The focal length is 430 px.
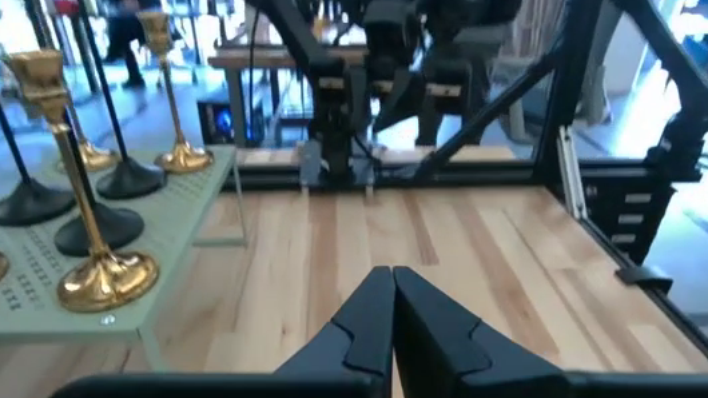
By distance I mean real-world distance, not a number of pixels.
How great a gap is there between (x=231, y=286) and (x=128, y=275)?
231mm

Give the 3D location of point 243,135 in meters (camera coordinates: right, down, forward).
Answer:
(-0.513, -0.294, 2.028)

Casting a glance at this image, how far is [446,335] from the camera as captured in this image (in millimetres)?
68

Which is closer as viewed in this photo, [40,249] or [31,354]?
[40,249]

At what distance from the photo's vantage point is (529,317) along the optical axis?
1.595 feet

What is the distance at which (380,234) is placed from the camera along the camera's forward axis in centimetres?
64.2

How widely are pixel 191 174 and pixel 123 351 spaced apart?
0.656ft

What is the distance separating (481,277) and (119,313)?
41.6 centimetres

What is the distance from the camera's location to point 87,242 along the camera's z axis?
34.9 centimetres

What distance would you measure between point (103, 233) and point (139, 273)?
6.7cm

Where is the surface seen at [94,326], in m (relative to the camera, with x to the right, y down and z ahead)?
(-0.171, 0.084, 0.280)

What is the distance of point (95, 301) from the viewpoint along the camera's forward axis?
291mm

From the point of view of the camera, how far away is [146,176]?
453mm

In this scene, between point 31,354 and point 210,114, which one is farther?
point 210,114

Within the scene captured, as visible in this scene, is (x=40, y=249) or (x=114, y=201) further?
(x=114, y=201)

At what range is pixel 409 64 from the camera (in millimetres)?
507

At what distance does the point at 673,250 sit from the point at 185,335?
2.490 m

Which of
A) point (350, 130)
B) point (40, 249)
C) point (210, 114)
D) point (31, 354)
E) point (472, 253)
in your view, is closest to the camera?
point (40, 249)

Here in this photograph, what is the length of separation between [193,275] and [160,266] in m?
0.226

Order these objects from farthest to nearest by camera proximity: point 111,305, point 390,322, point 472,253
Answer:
1. point 472,253
2. point 111,305
3. point 390,322

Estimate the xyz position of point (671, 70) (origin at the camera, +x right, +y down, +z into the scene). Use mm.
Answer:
(535, -217, 728)

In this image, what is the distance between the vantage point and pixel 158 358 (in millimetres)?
304

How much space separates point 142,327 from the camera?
0.929 feet
